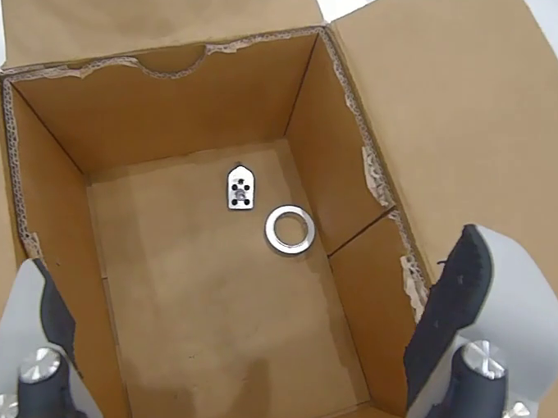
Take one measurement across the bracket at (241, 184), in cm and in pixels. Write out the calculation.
Actual size ≈ 4.6 cm
Opposite edges: (241, 164), (241, 210)
Size in the image = 210 - 164 = 46 px
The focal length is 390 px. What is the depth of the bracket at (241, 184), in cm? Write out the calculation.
Depth = focal length × actual size / size in the image = 390 × 4.6 / 46 = 39.0 cm
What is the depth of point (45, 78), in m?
0.26
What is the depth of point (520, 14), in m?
0.25
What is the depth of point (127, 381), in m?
0.35
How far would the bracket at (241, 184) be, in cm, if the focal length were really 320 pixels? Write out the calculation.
Depth = focal length × actual size / size in the image = 320 × 4.6 / 46 = 32.0 cm
